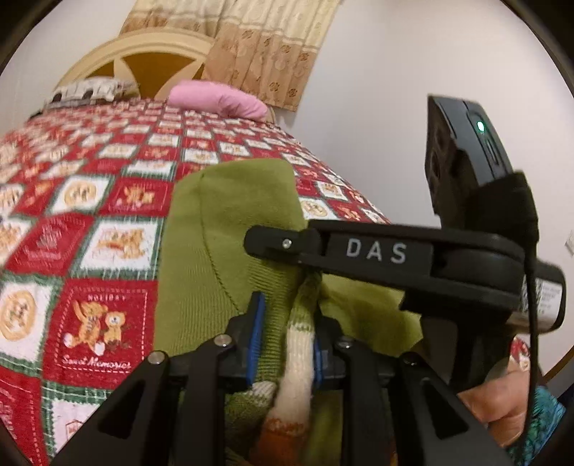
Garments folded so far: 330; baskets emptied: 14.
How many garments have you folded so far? I have folded 330 garments so far.
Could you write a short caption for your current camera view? A black gripper handles olive-green fabric on a patchwork-covered bed.
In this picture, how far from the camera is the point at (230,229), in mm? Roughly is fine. 130 mm
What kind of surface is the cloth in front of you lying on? A bed with a patterned cover
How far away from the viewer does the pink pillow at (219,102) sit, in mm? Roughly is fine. 885 mm
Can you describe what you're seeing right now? A black gripper is holding a piece of olive-green cloth over a bed with a red patchwork bedspread, with a pink pillow, a curved wooden headboard and a patterned curtain in the background.
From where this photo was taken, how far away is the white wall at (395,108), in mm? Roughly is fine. 1220 mm
